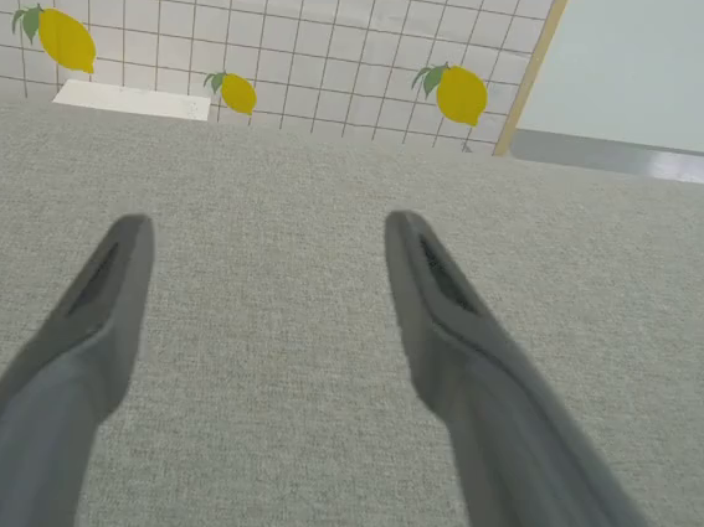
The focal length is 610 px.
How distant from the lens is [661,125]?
120.1cm

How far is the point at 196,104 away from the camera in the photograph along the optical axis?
833 millimetres

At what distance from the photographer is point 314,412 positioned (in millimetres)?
220

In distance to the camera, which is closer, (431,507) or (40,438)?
(40,438)

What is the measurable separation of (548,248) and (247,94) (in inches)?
24.90

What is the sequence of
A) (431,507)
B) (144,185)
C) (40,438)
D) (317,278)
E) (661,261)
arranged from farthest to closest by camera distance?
(661,261) → (144,185) → (317,278) → (431,507) → (40,438)

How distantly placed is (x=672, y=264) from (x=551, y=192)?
0.079 m

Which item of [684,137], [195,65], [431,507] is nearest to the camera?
[431,507]

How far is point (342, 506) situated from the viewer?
19.8cm

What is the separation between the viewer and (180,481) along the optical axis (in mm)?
189

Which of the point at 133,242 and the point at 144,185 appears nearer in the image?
the point at 133,242

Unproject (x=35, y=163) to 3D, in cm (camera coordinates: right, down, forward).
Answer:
(-16.9, -5.3, 29.7)

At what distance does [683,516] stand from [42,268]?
0.821ft

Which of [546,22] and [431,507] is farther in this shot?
[546,22]

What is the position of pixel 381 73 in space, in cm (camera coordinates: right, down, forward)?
(4.2, -27.7, 87.2)

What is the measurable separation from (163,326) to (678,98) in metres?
1.187

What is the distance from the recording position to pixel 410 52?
855mm

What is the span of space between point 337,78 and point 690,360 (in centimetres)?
67.5

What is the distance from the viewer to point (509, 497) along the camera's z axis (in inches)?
2.75

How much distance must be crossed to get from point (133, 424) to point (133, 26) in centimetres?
72.8

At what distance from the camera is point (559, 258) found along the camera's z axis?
33.2cm

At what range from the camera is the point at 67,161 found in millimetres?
304

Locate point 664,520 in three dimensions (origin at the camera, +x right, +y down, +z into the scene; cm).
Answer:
(10.0, 8.3, 22.5)
